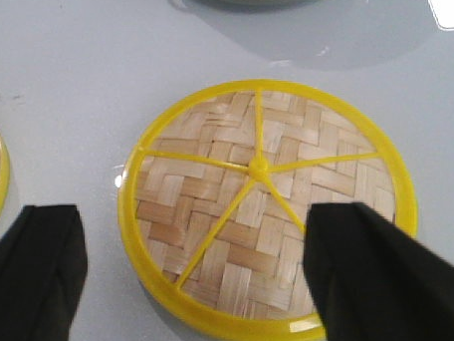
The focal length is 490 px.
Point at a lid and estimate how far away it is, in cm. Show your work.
Position in the image: (226, 174)
Edges: (167, 309), (346, 104)
Size in the image = sqrt((346 - 167)^2 + (309 - 104)^2) = 272 px
True size: about 21.8 cm
Distance from the camera = focal length * true size / size in the image = 490 * 21.8 / 272 = 39.3 cm
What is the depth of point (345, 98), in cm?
44.4
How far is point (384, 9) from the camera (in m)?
0.51
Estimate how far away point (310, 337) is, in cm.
31.2
